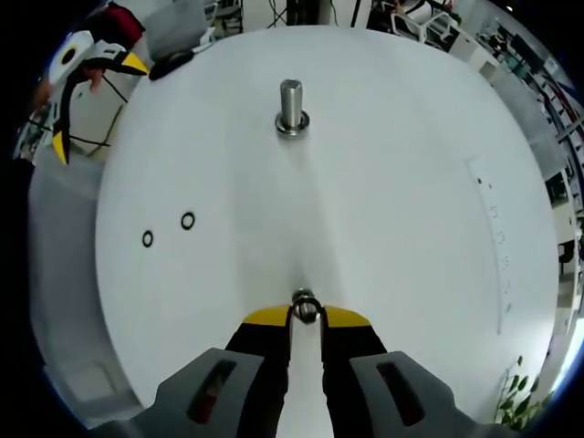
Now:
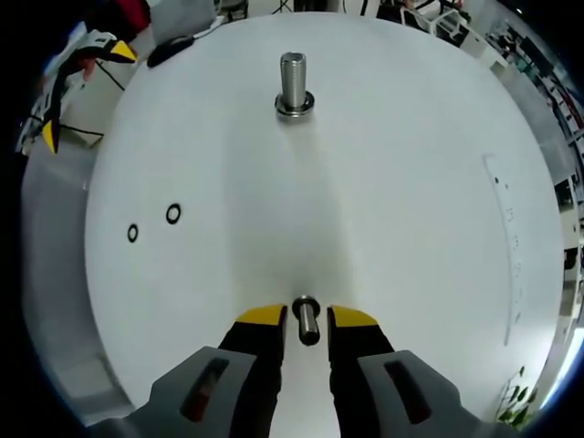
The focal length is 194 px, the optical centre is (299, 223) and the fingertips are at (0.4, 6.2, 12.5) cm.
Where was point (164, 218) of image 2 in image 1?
[179, 224]
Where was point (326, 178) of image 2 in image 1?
[320, 187]
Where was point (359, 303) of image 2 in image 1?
[350, 302]
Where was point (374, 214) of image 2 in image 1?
[361, 218]
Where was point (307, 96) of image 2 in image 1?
[302, 115]
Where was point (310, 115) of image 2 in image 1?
[306, 132]
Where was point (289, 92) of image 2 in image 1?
[288, 114]
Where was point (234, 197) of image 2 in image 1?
[241, 206]
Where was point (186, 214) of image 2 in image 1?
[197, 222]
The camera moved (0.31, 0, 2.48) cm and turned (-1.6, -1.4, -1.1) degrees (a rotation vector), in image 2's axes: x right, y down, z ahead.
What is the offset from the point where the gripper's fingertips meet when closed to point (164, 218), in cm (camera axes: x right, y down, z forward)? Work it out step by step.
Same point in image 1: (179, 224)
Lens distortion: too large to triangulate
Depth ≈ 14.6 cm
Right of the camera ≈ -12.3 cm
Down from the camera ≈ -0.5 cm
Offset = (right, down, depth) − fingertips = (-12.3, -0.5, 14.6) − (0.4, 6.2, 12.5) = (-12.7, -6.7, 2.1) cm
Is that point where the fingertips would close? no
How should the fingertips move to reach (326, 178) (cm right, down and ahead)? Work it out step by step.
Same point in image 1: (320, 187)
Lens distortion: small
With the camera's turn undone = (320, 187) rotated by (1.6, 1.4, 1.1) degrees = (326, 182)
Disparity in y = 182 − 178 = 4 px, too small to triangulate
Depth ≈ 15.2 cm
Right of the camera = (x − centre x) × depth ÷ focal length = (326 − 299) × 15.2 ÷ 194 = 2.1 cm
Down from the camera = (y − centre y) × depth ÷ focal length = (178 − 223) × 15.2 ÷ 194 = -3.5 cm
Offset = (right, down, depth) − fingertips = (2.1, -3.5, 15.2) − (0.4, 6.2, 12.5) = (1.7, -9.7, 2.7) cm
Is that point where the fingertips would close? no
